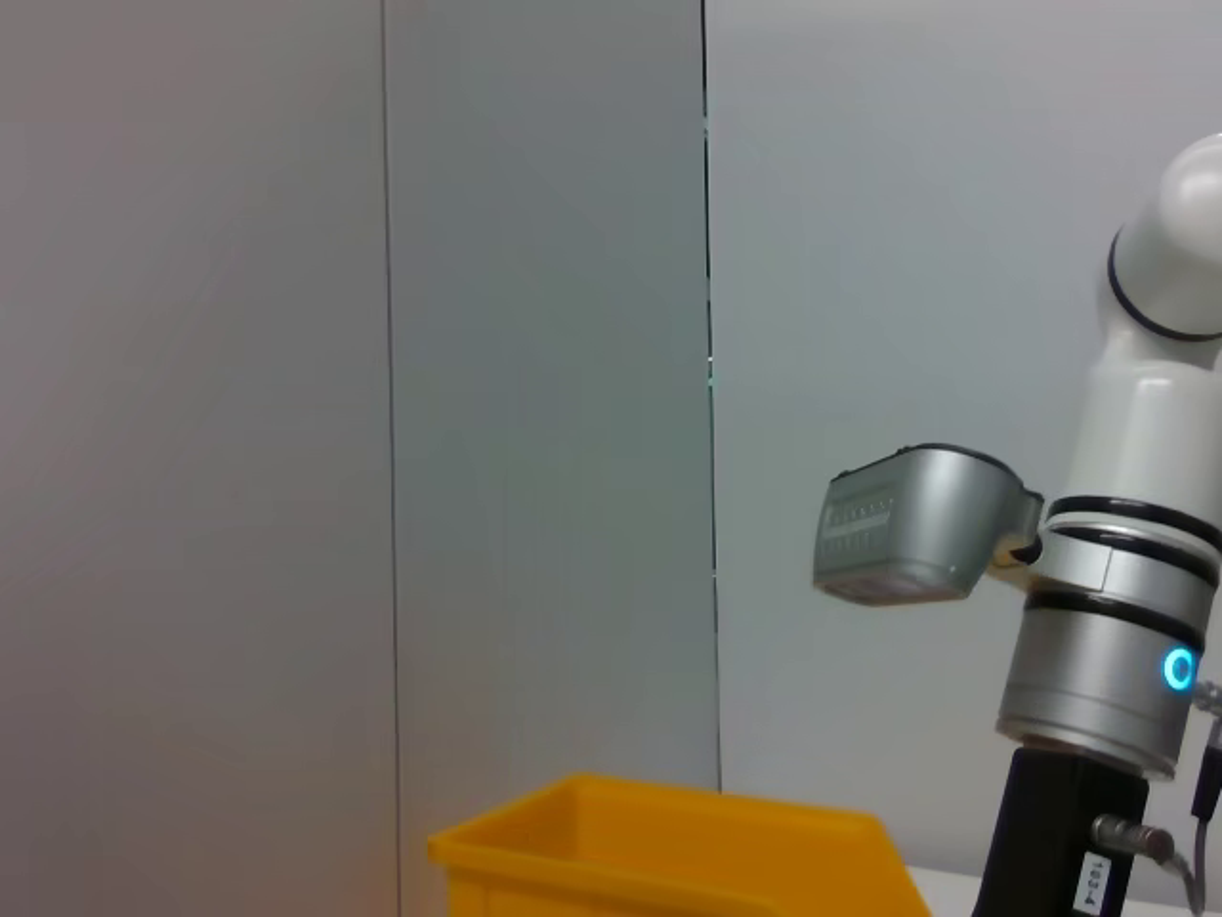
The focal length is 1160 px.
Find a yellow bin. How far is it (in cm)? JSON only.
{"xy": [592, 845], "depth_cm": 67.4}
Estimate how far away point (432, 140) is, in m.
0.671
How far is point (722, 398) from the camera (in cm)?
97.9
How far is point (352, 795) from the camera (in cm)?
60.0
